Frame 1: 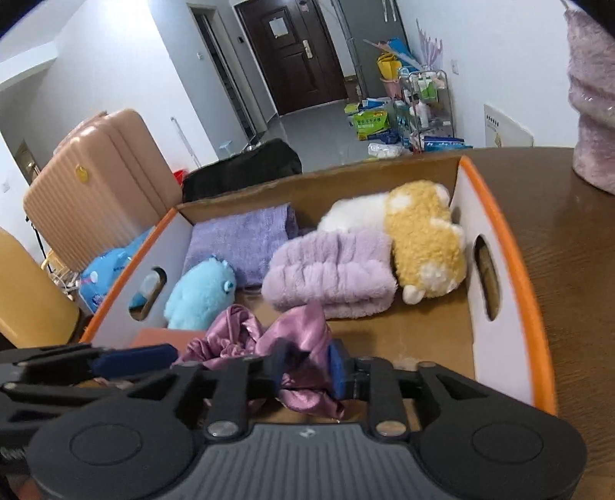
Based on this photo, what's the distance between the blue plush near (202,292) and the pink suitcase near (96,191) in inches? 10.6 inches
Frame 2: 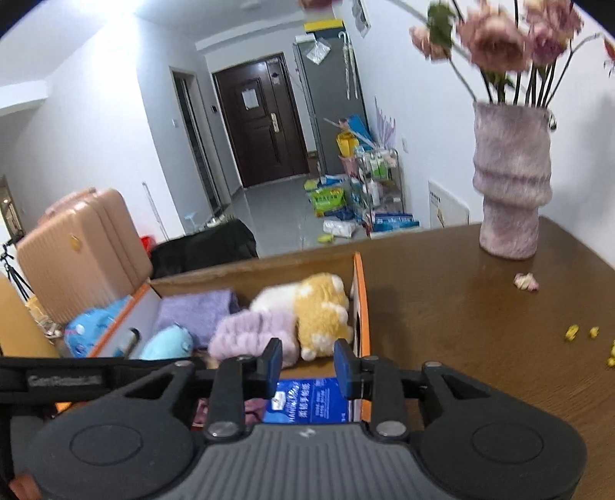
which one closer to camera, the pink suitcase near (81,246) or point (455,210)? The pink suitcase near (81,246)
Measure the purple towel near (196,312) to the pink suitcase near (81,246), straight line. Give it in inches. 10.3 inches
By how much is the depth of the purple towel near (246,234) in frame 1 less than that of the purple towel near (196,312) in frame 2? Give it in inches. 3.4 inches
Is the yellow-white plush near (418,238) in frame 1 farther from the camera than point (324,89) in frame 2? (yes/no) No
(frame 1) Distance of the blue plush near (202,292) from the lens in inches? 9.2 inches
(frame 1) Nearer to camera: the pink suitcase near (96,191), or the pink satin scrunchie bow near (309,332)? The pink satin scrunchie bow
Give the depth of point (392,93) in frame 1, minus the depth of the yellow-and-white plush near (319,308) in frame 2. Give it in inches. 64.7 inches
